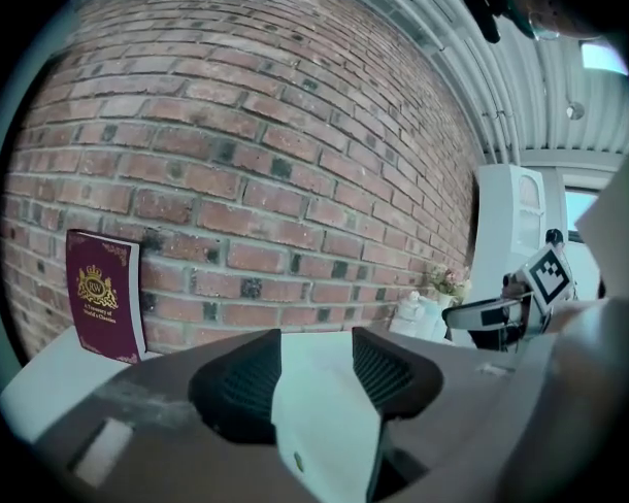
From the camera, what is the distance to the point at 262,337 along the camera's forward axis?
8.6cm

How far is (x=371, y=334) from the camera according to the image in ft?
0.281

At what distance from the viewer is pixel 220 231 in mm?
240

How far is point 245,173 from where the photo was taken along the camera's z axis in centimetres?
24.2

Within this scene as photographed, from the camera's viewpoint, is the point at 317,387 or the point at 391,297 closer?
the point at 317,387

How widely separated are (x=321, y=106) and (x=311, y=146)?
11.4cm

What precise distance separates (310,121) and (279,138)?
0.087 m

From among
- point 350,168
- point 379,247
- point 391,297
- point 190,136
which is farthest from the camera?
point 391,297

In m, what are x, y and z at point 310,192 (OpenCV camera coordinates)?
(-0.007, -0.120, 0.301)

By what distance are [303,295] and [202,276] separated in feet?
0.663

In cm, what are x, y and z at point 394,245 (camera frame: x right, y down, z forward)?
(24.3, -1.7, 44.1)

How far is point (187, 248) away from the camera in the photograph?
218 mm

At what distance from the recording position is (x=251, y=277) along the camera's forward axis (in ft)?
0.901

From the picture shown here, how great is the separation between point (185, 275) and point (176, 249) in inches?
1.83

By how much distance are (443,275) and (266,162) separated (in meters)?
0.652

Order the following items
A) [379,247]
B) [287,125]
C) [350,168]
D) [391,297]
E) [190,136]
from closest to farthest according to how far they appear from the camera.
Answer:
[190,136] < [287,125] < [350,168] < [379,247] < [391,297]

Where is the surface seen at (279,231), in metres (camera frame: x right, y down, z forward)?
(-0.065, -0.038, 0.286)

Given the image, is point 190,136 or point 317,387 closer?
point 190,136

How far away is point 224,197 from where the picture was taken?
9.18 inches

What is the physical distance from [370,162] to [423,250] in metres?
0.400

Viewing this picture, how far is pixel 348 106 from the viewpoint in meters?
0.302

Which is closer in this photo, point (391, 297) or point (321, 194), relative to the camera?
point (321, 194)

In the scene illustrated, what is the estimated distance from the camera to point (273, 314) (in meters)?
0.305
